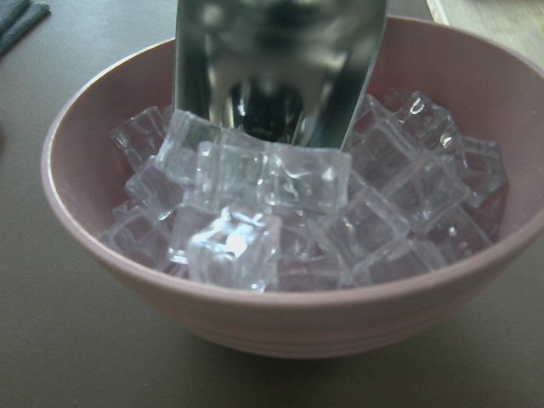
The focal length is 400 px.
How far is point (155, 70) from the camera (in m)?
0.204
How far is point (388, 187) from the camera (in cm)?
19.2
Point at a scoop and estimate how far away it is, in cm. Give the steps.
Location: (276, 70)
Edges: (175, 66), (370, 74)
Size in the image = √((370 - 175)² + (74 - 66)²) = 195 px
Actual size ≈ 8.9 cm
Depth = focal length × actual size / size in the image = 400 × 8.9 / 195 = 18.3 cm
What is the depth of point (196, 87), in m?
0.188
